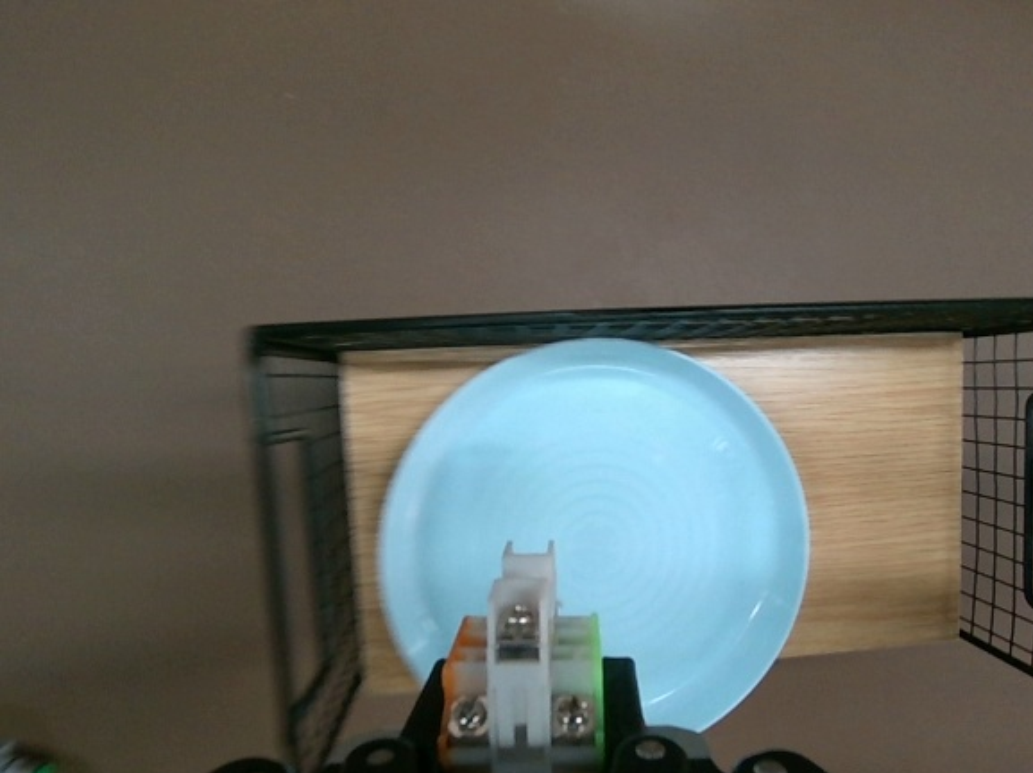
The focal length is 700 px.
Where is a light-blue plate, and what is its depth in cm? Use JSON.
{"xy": [611, 448], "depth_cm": 30.9}
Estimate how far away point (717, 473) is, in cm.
31.5
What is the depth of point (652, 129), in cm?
45.8
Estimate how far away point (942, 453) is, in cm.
33.3
